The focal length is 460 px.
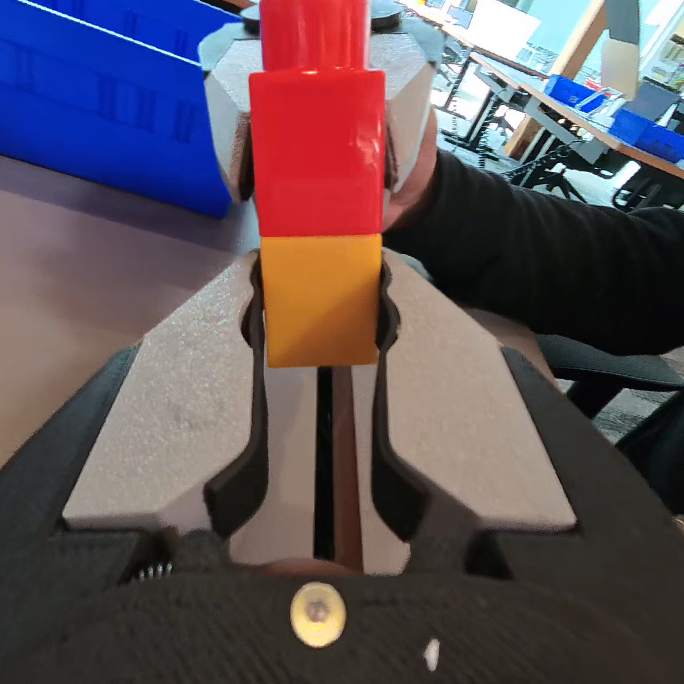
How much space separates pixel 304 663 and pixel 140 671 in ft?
0.053

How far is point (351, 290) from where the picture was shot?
120 millimetres

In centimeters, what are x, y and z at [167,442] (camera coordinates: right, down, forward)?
(-2.8, 1.5, 7.4)

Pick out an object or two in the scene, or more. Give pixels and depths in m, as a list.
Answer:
- red block [318,150]: 0.101 m
- yellow block [319,300]: 0.121 m
- blue bin [13,97]: 0.257 m

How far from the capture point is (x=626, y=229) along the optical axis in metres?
0.365

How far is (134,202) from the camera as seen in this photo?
1.002 ft

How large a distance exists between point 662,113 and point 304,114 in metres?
3.335

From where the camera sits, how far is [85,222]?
0.889ft

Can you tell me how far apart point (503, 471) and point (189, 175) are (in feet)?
0.966

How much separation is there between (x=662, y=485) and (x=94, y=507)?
1.477 ft

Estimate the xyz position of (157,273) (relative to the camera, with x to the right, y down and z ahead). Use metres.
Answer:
(-0.110, -0.043, 0.263)

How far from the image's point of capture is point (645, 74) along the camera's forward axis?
15.314 ft

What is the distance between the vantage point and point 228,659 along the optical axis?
50mm

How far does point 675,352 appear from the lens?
2391 millimetres

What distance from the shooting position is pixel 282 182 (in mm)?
104
